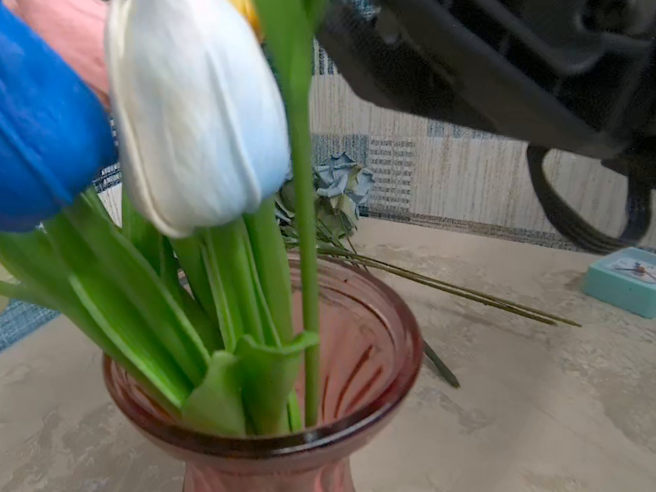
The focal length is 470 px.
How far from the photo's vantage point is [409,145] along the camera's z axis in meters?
0.770

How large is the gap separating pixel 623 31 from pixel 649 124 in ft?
0.081

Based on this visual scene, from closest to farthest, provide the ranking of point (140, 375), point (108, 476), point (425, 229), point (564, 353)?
point (140, 375) → point (108, 476) → point (564, 353) → point (425, 229)

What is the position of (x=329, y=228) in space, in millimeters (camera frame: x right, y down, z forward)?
(-5, -21, 654)

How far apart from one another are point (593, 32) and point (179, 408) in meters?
0.116

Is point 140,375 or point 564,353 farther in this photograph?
point 564,353

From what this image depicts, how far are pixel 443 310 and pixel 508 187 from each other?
0.821ft

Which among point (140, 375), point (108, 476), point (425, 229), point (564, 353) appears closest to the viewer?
point (140, 375)

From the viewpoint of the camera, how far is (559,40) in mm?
118

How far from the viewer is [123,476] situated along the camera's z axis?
34.3 cm

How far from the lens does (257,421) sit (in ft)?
0.390

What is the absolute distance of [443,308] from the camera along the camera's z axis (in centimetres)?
55.5

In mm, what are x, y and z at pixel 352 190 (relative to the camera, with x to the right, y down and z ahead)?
(25, -70, 685)

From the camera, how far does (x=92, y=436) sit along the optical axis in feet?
1.233

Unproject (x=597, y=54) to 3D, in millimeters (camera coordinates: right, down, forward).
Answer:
(51, -35, 118)

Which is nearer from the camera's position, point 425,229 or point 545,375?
point 545,375

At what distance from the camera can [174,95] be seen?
0.074 m

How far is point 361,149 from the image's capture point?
0.807 metres

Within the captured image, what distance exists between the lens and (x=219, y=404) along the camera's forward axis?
0.110 metres

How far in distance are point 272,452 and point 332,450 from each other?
0.016m

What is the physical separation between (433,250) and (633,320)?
0.674 ft

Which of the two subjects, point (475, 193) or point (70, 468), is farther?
point (475, 193)

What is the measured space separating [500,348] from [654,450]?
0.126 m
